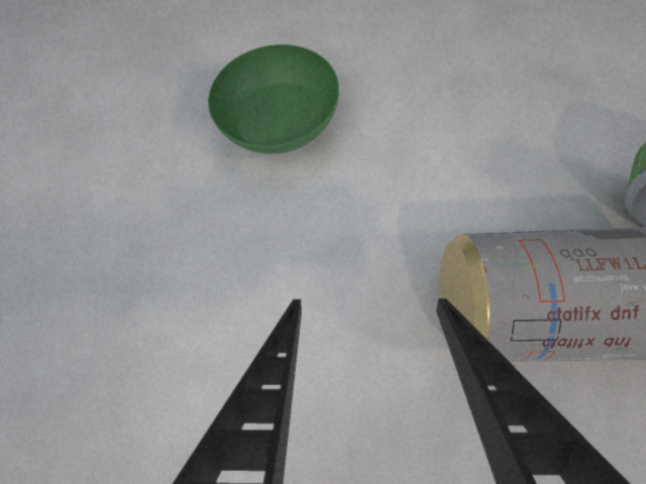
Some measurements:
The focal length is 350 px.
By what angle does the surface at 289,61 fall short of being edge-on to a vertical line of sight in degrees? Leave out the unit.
27
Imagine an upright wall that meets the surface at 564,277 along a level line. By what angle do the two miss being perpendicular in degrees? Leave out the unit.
1
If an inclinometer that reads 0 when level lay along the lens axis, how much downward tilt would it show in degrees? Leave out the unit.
68
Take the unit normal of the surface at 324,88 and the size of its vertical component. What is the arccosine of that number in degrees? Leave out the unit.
53
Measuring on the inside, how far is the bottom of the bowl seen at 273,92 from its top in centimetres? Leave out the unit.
2.4
